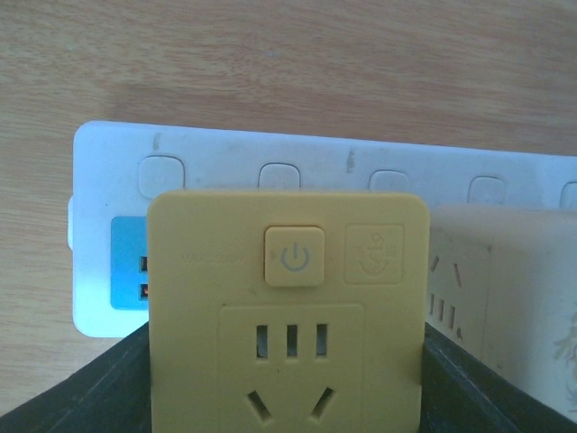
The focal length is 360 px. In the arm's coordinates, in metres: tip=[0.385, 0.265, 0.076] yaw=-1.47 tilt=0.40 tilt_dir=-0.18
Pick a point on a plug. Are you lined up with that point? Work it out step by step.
Plug: pixel (287, 295)
Spot straight below the gripper: (288, 339)
Error right in the image ≈ -0.002 m
Error up in the image ≈ 0.018 m
Image right, in the arm's axes = (cos(yaw), sin(yaw)) = (cos(-1.47), sin(-1.47)) = (0.101, -0.995)
Image up, in the arm's axes = (-sin(yaw), cos(yaw)) = (0.995, 0.101)
Move = error right * image right + error up * image up = -0.002 * (0.101, -0.995) + 0.018 * (0.995, 0.101) = (0.018, 0.004) m
Goal = tip + move = (0.385, 0.265) + (0.018, 0.004) = (0.403, 0.269) m
Distance to move = sqrt(0.018^2 + 0.004^2) = 0.018 m
Lined up (within 0.02 m)? 0.018 < 0.02, so yes
